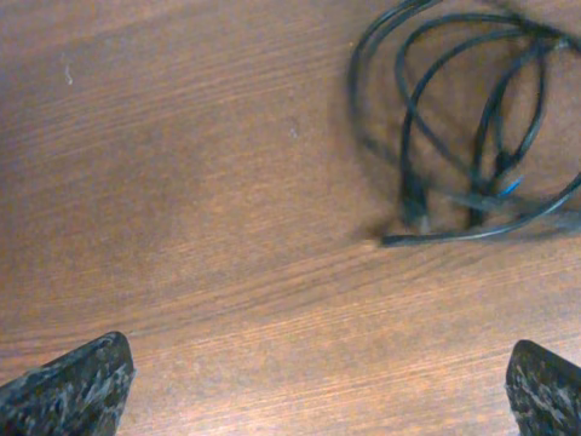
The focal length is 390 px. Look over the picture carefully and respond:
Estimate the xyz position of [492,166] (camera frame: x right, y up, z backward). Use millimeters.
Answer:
(146, 37, -271)

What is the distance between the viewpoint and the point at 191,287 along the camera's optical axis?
11.99 inches

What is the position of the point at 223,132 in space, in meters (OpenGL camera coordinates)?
(-0.053, 0.068, -0.322)

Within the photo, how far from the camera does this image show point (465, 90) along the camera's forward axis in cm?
28.4

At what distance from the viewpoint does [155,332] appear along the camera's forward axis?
1.000ft

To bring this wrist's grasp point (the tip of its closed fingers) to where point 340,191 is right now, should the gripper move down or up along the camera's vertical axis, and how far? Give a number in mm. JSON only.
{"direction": "up", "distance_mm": 53}

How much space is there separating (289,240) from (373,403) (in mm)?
127

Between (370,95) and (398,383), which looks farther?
(370,95)

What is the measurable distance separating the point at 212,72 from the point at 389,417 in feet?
0.973

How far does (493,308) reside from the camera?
0.836 ft

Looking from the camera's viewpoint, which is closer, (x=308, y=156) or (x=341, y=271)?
(x=341, y=271)

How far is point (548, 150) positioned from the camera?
264 mm

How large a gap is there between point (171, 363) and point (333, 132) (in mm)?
211

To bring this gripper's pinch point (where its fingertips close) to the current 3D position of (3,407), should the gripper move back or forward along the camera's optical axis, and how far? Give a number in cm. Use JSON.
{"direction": "back", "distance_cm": 3.1}

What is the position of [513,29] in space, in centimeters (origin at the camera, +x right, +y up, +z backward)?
(17.1, 14.4, -28.4)

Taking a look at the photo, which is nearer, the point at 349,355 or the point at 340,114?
the point at 349,355

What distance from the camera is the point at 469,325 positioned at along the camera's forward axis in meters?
0.256

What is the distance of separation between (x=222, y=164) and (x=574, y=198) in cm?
26.0

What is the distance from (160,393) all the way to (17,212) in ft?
0.643

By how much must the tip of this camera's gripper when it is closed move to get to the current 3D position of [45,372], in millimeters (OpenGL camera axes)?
(-52, 6, 20)

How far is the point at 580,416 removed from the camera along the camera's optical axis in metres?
0.067

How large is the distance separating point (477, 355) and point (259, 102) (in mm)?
248

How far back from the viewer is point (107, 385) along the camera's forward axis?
0.087 meters

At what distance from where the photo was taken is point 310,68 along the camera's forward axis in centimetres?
31.5

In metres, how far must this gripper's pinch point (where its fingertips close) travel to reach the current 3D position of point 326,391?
0.196
